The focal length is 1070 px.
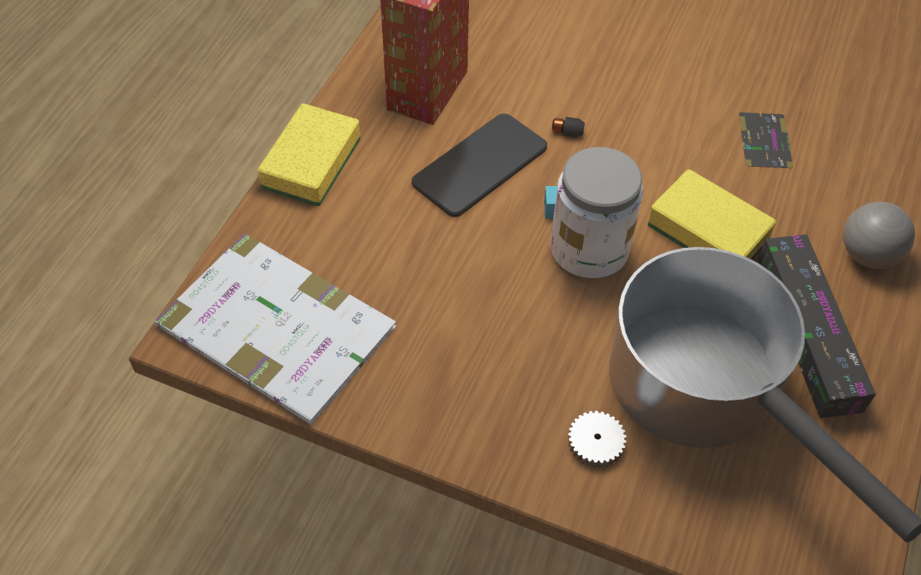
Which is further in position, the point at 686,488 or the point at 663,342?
the point at 663,342

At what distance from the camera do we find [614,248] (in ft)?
3.555

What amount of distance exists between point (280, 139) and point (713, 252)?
49.2 cm

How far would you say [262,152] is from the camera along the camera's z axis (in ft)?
7.156

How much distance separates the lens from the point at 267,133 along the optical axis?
2212 millimetres

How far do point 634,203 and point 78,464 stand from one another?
1.141 metres

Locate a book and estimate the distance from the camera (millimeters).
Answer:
[277,327], 1074 millimeters

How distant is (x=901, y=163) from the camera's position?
1.228 m

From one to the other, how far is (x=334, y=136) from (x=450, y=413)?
1.181ft

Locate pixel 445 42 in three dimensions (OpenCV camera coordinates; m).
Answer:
(-0.017, -0.273, 1.188)

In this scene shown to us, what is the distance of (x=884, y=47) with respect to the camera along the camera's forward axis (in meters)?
1.342

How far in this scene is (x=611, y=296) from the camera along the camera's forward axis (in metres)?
1.113

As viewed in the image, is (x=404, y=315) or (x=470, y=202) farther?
(x=470, y=202)

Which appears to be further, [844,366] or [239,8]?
[239,8]

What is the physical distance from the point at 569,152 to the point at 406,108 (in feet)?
0.649

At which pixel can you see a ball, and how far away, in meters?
[878, 235], 1.087 meters

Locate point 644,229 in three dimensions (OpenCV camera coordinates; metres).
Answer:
(0.201, -0.063, 1.166)

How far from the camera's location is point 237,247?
1.132 m

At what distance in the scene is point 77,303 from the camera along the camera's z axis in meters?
1.956
